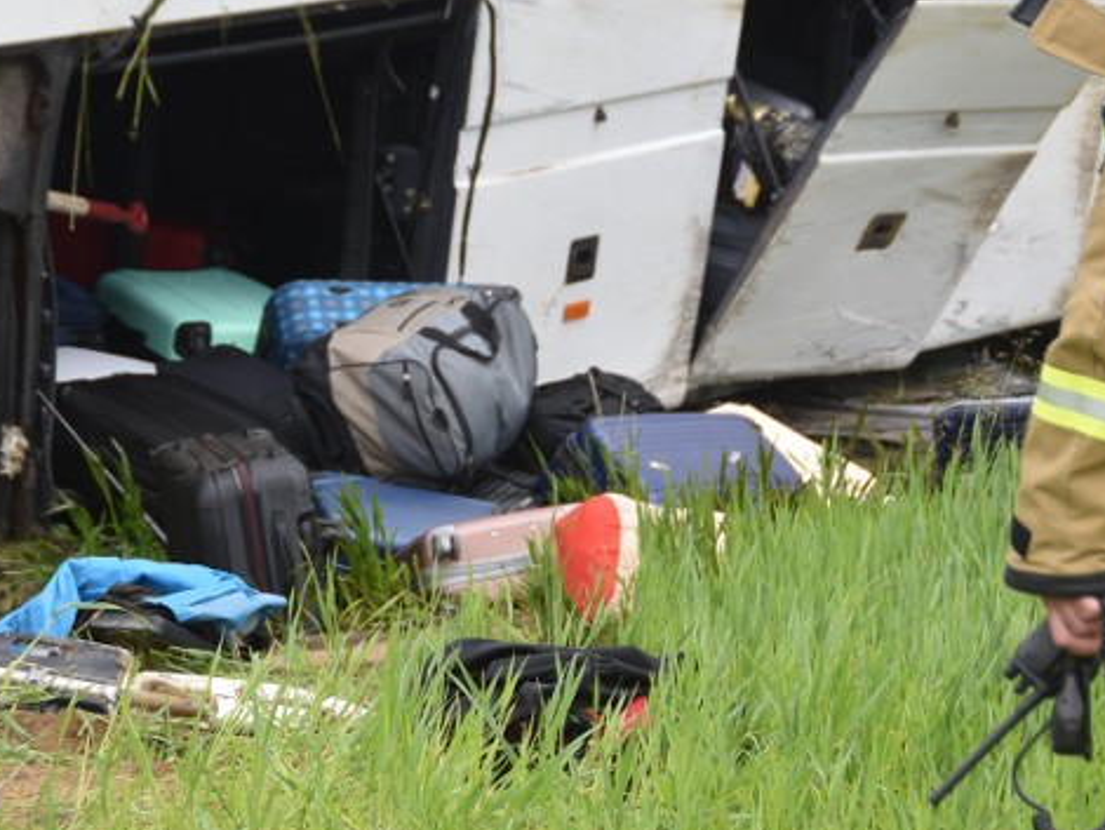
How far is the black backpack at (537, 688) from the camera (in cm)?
743.4
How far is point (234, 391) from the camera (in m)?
11.219
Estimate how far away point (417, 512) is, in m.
10.680
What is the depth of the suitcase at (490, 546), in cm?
1013.3
